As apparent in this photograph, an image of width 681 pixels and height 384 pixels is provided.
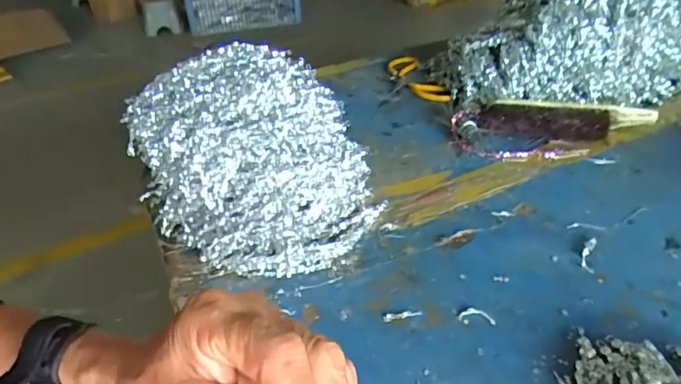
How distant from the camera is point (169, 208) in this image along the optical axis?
1.653ft

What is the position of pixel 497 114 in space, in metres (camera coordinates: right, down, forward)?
(0.221, -0.110, 0.690)

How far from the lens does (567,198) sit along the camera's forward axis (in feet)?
1.896

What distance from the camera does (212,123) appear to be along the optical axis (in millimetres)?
478

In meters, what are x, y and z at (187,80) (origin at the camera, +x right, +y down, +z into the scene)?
(-0.161, -0.118, 0.517)

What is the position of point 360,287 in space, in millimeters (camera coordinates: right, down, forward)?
(19, 94, 482)

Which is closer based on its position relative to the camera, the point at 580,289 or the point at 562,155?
the point at 580,289

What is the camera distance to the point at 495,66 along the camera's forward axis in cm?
75.7

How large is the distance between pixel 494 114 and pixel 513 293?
31.4 cm

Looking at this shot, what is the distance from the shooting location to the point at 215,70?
1.713 feet

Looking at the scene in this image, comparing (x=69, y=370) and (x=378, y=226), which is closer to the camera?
(x=69, y=370)

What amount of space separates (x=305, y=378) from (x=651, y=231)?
1.620 ft

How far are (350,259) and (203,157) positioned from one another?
0.596 ft

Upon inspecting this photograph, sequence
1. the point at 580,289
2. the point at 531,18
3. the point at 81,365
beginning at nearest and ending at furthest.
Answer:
the point at 81,365, the point at 580,289, the point at 531,18

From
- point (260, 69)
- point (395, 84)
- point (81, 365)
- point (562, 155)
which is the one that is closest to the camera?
point (81, 365)

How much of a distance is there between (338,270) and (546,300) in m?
0.200

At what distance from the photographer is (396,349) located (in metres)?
0.417

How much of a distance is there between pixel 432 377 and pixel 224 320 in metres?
0.257

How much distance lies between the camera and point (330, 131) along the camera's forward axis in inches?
21.81

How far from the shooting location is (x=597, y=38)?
723mm

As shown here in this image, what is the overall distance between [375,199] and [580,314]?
25.5cm

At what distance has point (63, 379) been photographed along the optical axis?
0.259m

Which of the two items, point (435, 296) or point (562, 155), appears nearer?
point (435, 296)
